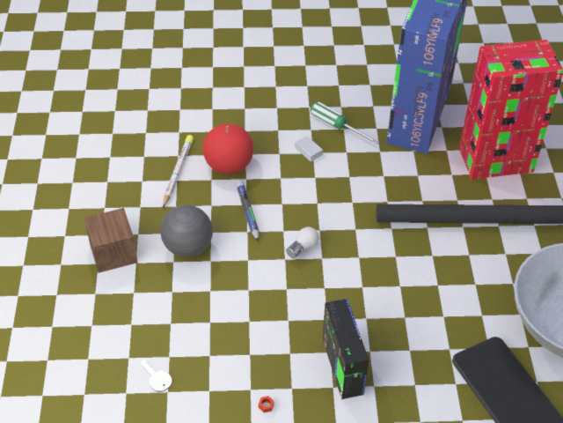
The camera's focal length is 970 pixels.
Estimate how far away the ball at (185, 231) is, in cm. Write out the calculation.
Actual size ≈ 6.5 cm
Endpoints: (160, 231), (212, 231)
Size in the image = 212 - 160 = 52 px
Depth = focal length × actual size / size in the image = 970 × 6.5 / 52 = 121.2 cm
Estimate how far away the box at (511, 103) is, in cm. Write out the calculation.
Actual size ≈ 19.4 cm
Endpoints: (497, 175), (525, 41)
Size in the image = √((525 - 497)² + (175 - 41)²) = 137 px
Depth = focal length × actual size / size in the image = 970 × 19.4 / 137 = 137.4 cm
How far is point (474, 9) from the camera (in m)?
1.607
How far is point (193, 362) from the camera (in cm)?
114.8
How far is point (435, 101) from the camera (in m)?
1.308
